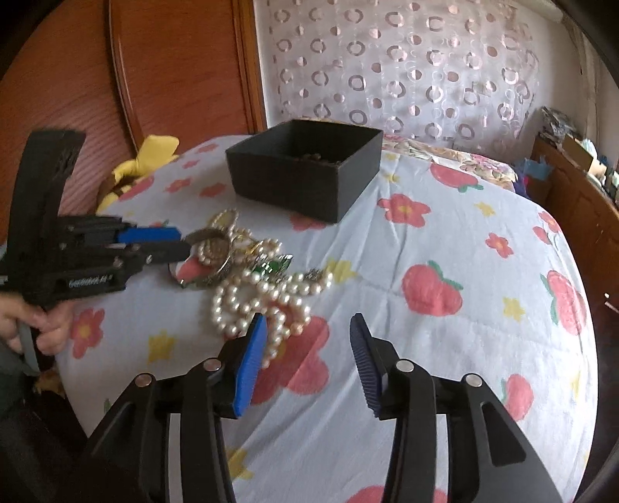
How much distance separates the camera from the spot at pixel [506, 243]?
18.3 cm.
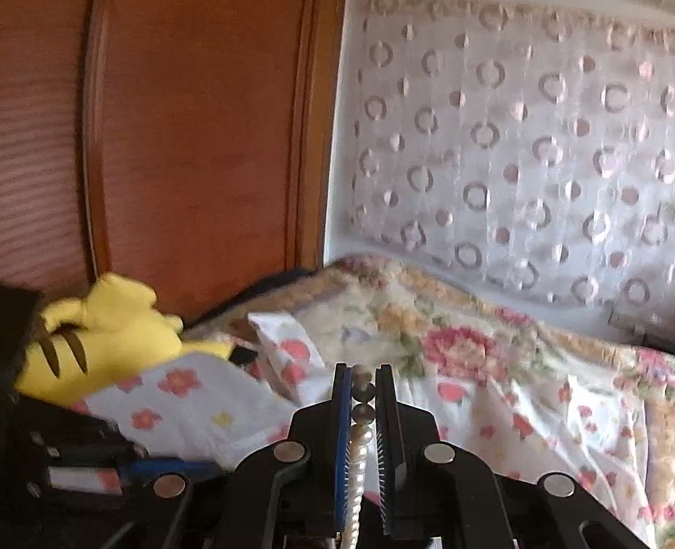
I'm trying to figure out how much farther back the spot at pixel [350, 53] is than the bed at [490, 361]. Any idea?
104.0 cm.
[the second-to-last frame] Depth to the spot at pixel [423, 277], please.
16.4 cm.
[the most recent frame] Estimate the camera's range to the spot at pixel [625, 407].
75.1 cm.
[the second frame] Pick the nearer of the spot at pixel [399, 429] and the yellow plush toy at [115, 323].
The spot at pixel [399, 429].
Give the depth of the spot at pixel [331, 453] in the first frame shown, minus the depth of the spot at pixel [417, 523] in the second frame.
2.5 cm.
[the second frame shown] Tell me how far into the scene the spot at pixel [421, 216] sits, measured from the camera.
207.4 cm.
